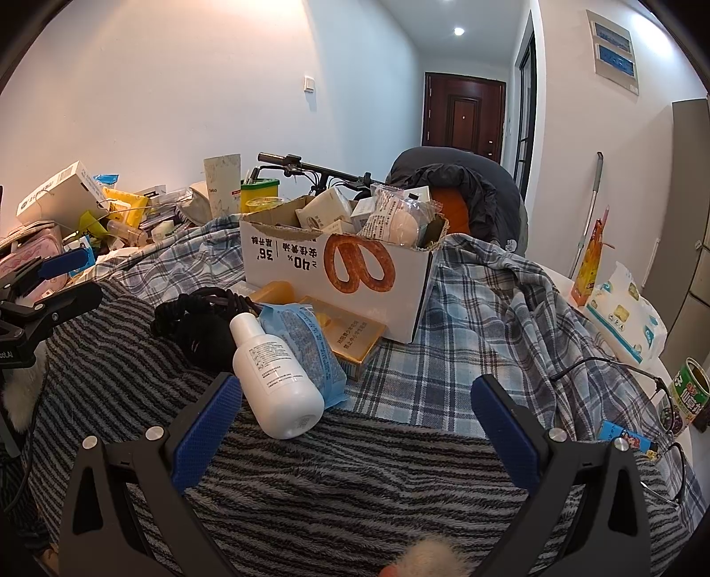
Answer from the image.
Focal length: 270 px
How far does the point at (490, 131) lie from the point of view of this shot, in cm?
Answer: 302 centimeters
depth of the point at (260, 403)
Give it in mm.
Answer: 131 millimeters
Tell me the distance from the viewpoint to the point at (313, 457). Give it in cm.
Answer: 13 centimeters
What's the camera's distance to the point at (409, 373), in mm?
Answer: 226 millimeters
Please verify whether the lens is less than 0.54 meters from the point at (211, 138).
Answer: no
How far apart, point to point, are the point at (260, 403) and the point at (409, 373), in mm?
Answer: 136 millimeters
